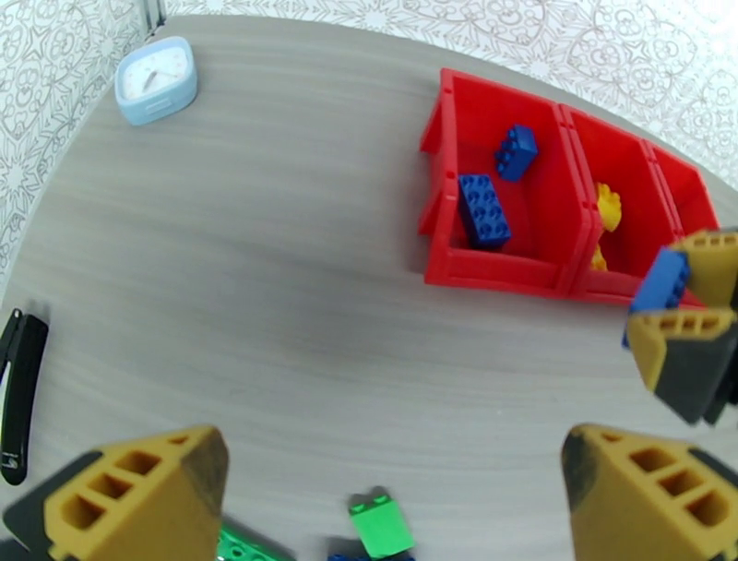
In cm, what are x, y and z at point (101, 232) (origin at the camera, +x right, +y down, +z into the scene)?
(-24.9, -3.3, 26.3)

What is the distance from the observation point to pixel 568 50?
1.395ft

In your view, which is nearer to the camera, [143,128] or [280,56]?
[143,128]

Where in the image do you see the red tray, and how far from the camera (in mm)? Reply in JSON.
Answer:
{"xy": [498, 274], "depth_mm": 277}

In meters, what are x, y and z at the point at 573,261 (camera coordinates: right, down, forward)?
(0.145, -0.006, 0.274)

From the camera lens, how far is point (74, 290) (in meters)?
0.238

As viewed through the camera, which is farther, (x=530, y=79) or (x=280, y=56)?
(x=530, y=79)

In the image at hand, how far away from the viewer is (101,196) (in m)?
0.276

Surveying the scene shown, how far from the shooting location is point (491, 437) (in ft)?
0.860

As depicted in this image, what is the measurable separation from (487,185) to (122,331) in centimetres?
32.8

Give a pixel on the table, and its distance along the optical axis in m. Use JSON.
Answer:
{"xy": [277, 231], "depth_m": 0.297}

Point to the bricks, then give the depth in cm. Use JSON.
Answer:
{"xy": [483, 210], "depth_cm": 31.5}

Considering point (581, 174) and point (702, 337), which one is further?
point (581, 174)

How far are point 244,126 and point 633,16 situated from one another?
1.676 ft

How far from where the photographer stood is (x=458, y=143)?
370 millimetres

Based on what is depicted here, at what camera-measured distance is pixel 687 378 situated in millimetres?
130

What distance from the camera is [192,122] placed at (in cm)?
32.6

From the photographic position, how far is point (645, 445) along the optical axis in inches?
2.68

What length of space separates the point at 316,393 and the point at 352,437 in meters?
0.040

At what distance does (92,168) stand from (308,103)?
0.236m
